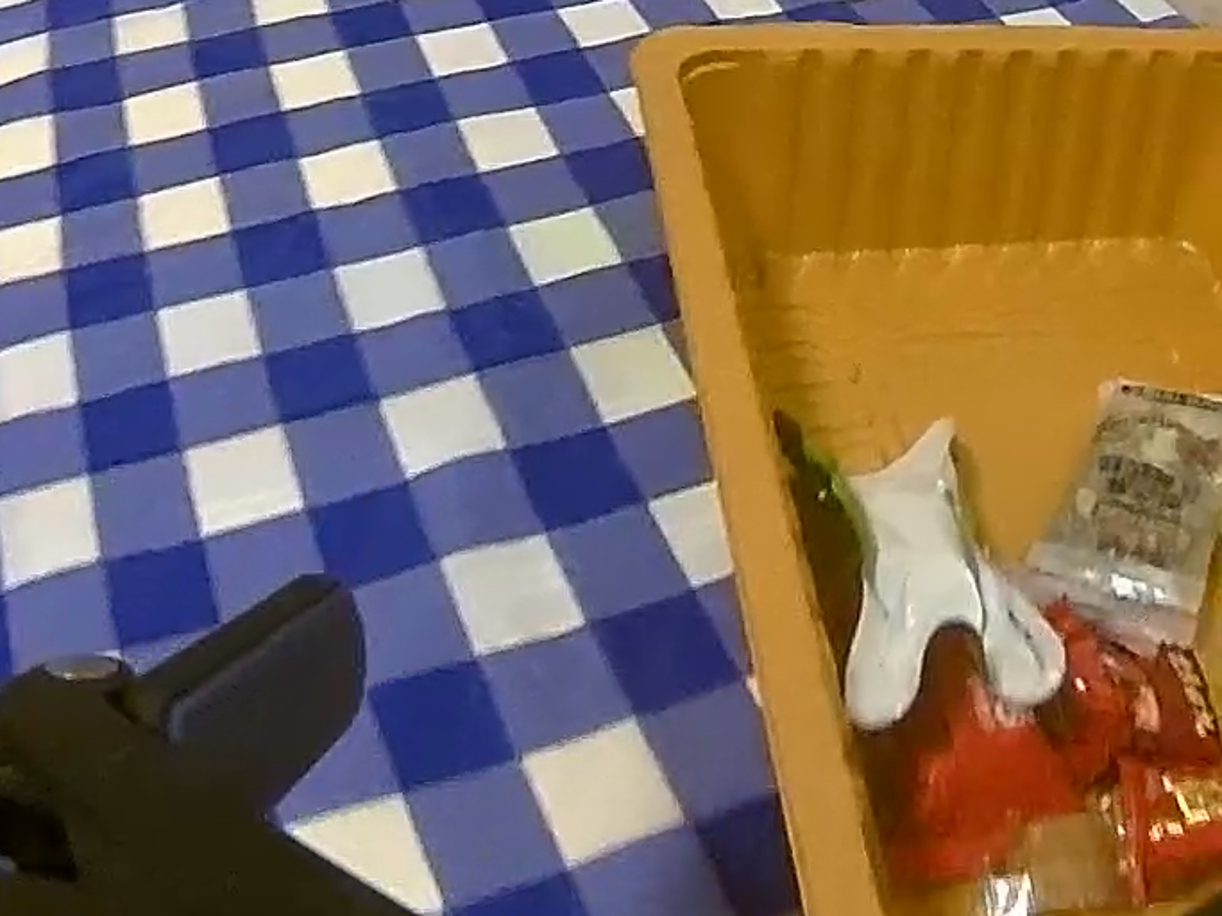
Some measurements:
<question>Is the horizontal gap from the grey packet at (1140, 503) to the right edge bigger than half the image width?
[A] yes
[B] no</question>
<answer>[B] no</answer>
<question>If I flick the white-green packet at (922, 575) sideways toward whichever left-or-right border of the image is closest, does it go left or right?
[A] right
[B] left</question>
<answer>[A] right</answer>
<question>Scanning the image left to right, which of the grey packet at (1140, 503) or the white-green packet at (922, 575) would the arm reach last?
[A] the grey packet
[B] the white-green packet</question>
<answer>[A] the grey packet</answer>
